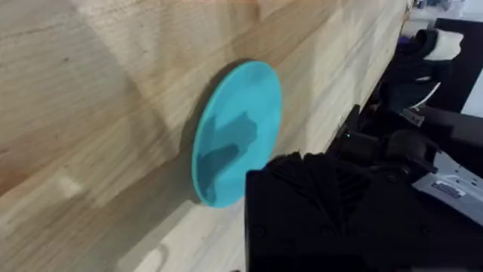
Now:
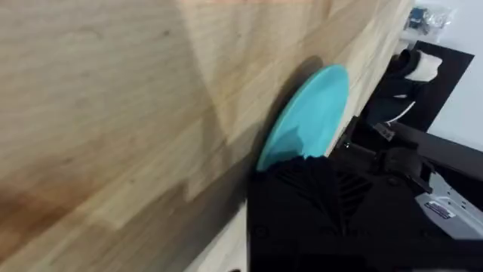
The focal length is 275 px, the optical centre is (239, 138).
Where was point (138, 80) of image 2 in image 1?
[50, 94]
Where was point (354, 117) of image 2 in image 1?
[355, 106]
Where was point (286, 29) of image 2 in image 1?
[203, 39]
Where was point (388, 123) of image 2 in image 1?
[415, 108]
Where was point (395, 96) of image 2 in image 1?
[417, 79]
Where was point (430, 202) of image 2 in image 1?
[437, 182]
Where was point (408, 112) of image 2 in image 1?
[434, 95]
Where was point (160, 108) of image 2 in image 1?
[77, 112]
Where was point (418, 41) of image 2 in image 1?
[438, 19]
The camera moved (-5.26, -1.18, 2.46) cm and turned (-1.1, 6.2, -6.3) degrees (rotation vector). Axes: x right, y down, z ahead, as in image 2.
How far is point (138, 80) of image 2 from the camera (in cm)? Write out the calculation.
Same point in image 1: (50, 94)
Lens distortion: small
With the camera's turn undone = (50, 94) rotated by (1.1, -6.2, 6.3) degrees = (9, 60)
Disparity in x = 9 - 138 = -129 px
Pixels from centre = 9 - 239 = -230 px
Depth = (focal length * move right - pixels from centre * move ahead) / disparity = (275 * (-5.26) - (-230) * 2.46) / (-129) = (-1446.5 - (-565.8)) / (-129) = -880.7 / (-129) = 6.8 cm
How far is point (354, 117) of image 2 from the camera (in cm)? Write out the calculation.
Same point in image 1: (355, 106)
Lens distortion: small
With the camera's turn undone = (355, 106) rotated by (1.1, -6.2, 6.3) degrees = (325, 113)
Disparity in x = 325 - 354 = -29 px
Pixels from centre = 325 - 239 = 86 px
Depth = (focal length * move right - pixels from centre * move ahead) / disparity = (275 * (-5.26) - 86 * 2.46) / (-29) = (-1446.5 - 211.56) / (-29) = -1658.06 / (-29) = 57.2 cm
